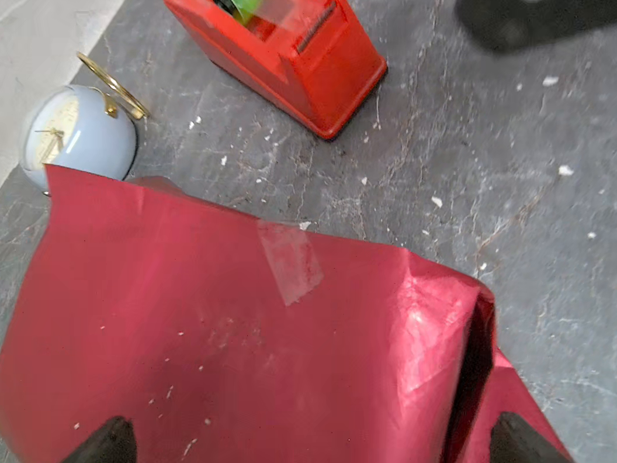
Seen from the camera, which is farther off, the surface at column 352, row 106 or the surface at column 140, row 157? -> The surface at column 140, row 157.
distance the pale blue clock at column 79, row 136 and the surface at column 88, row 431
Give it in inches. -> Roughly 8.4 inches.
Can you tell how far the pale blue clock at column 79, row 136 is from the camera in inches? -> Roughly 11.7 inches.
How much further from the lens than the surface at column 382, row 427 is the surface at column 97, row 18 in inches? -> Roughly 13.0 inches.
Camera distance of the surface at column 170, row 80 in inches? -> Roughly 13.9 inches.
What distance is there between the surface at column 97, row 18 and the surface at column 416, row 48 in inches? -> Roughly 15.2 inches.
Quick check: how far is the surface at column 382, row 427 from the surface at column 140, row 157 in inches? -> Roughly 11.7 inches.
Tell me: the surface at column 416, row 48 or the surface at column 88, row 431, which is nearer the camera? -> The surface at column 88, row 431.
